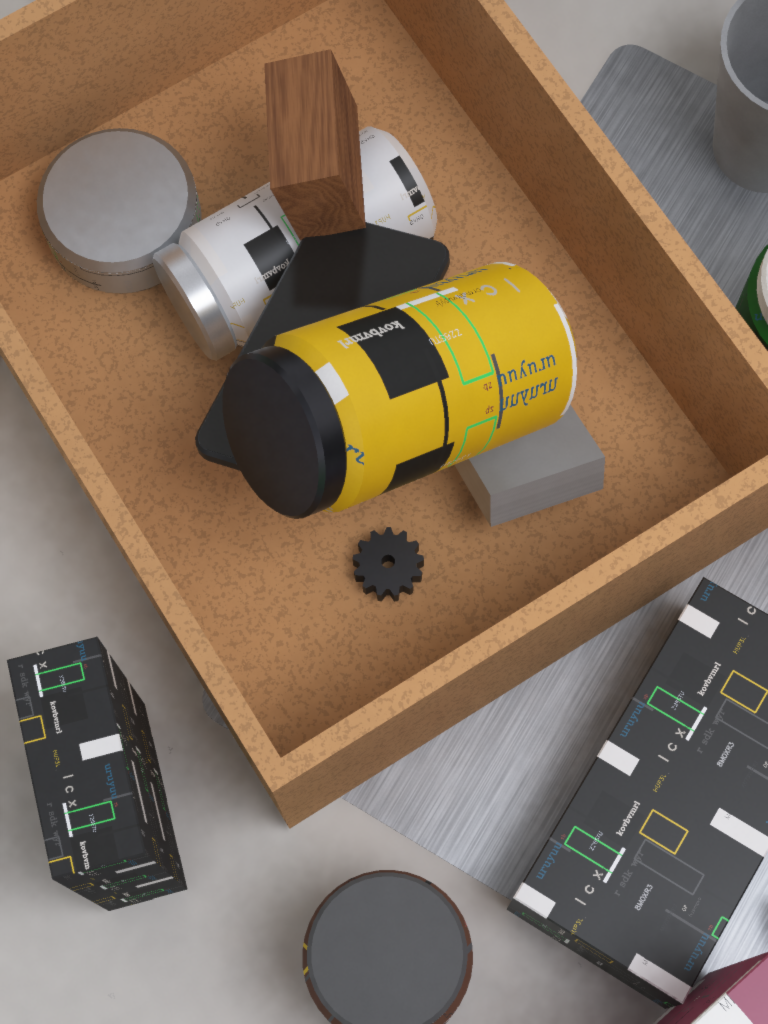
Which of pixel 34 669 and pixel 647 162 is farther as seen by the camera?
pixel 647 162

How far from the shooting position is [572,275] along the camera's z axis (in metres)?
0.983

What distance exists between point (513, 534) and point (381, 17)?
31.4cm

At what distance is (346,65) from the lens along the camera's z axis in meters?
1.023

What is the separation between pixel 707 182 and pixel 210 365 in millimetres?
292

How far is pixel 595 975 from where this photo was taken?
2.879ft

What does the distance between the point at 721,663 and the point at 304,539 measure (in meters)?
0.224

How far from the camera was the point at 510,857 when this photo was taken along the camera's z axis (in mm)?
894

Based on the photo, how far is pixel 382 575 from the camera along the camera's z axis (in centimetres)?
92.1

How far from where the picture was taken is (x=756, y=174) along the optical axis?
977mm

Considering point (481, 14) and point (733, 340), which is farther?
point (481, 14)

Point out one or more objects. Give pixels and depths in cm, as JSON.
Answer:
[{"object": "block", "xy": [314, 145], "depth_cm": 86.8}]

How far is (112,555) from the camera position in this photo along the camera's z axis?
3.096 ft

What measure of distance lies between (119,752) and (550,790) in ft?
0.797

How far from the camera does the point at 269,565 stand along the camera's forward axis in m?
0.937

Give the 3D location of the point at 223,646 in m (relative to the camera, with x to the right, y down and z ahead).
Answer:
(-0.082, 0.068, 0.924)

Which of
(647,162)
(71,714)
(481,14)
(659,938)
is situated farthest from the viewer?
(647,162)

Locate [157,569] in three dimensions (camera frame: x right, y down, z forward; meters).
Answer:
(-0.102, 0.026, 0.815)
